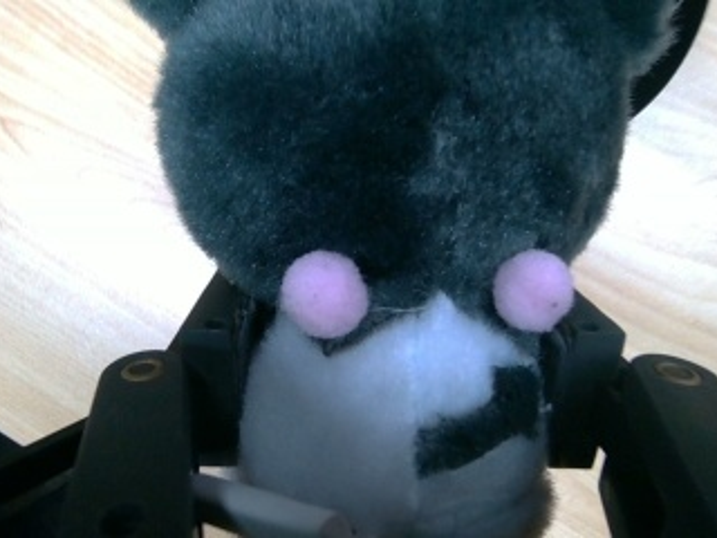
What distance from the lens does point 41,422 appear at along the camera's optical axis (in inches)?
9.60

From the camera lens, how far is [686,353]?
234 millimetres

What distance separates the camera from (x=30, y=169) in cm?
23.3

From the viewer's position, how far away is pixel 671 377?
69 millimetres

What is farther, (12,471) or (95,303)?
(95,303)

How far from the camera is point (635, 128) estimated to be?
0.226 m

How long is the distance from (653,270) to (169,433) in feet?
0.777

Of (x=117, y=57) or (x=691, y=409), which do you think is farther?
(x=117, y=57)

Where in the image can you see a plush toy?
(393, 225)

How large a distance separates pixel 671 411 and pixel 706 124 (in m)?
0.218

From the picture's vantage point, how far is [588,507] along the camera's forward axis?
24.1 cm

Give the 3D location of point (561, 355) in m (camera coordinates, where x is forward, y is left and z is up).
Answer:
(0.075, -0.031, -0.013)

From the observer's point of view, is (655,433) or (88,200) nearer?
(655,433)

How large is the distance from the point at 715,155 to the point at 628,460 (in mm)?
217

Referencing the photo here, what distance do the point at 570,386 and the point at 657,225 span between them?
0.624ft

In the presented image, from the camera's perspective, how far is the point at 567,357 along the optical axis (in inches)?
2.93

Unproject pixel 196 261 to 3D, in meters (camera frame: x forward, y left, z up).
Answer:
(0.235, 0.079, 0.004)

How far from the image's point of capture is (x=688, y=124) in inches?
8.87
